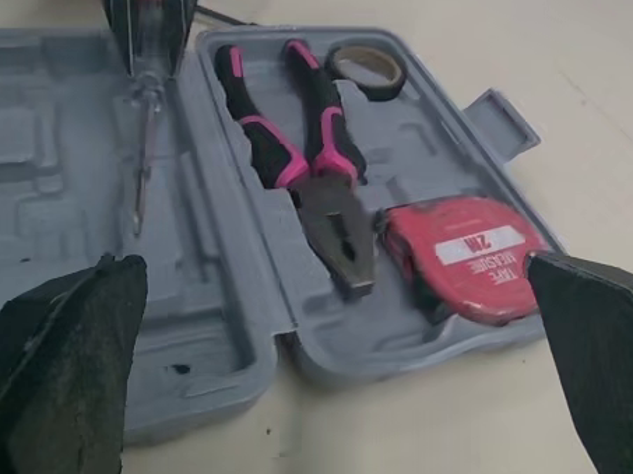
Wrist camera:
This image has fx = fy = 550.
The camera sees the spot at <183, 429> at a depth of 16 cm.
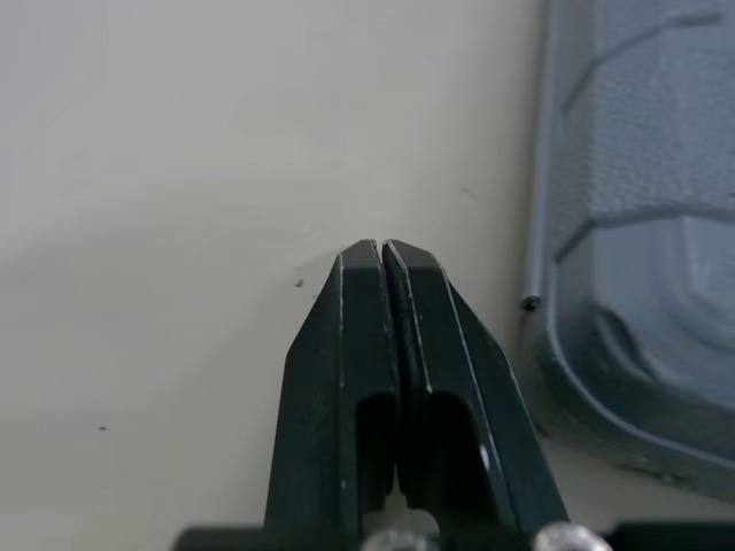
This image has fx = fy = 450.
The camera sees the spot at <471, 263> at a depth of 10 cm.
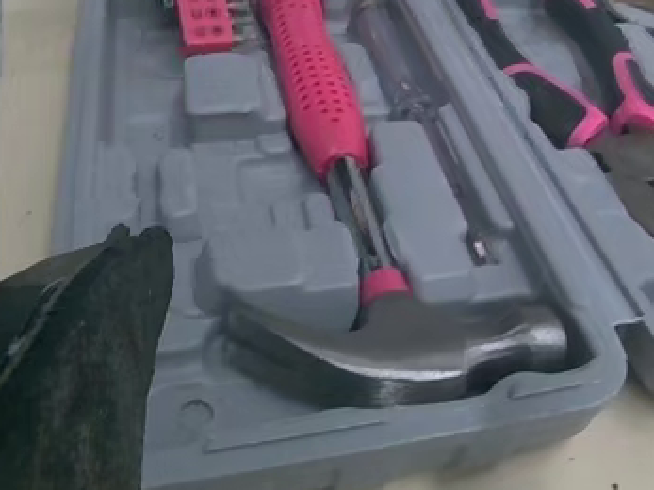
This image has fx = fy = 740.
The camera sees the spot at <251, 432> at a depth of 14 cm.
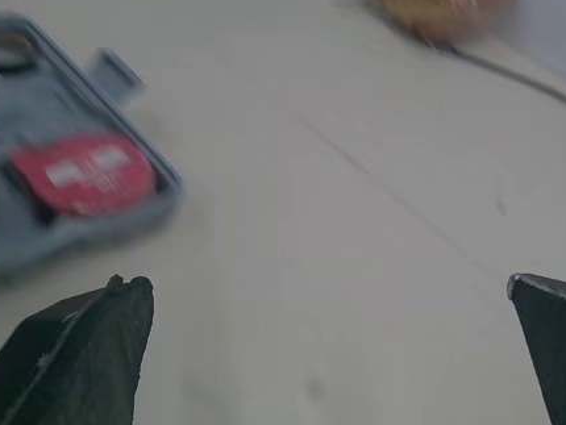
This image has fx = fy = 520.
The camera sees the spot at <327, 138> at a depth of 36 cm.
